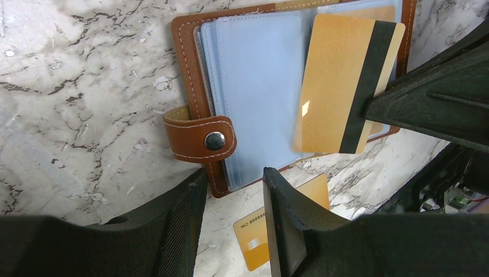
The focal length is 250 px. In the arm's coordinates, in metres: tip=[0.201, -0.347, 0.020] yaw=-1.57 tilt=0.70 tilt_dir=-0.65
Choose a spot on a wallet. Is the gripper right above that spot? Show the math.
Wallet: pixel (194, 126)
Going straight down, the gripper lands at: (233, 172)
Offset right in the image: about -0.027 m
Offset up in the image: about 0.036 m
Image right, in the arm's axes = (cos(yaw), sin(yaw)) = (cos(-1.57), sin(-1.57)) = (0.001, -1.000)
Image up, in the arm's axes = (-sin(yaw), cos(yaw)) = (1.000, 0.001)
Move = offset right * image right + offset up * image up = -0.027 * (0.001, -1.000) + 0.036 * (1.000, 0.001) = (0.036, 0.027) m
Target = tip + move = (0.201, -0.347) + (0.036, 0.027) = (0.237, -0.320) m
Length of the move = sqrt(0.036^2 + 0.027^2) = 0.045 m
Lined up (within 0.02 m)? 0.045 >= 0.02, so no
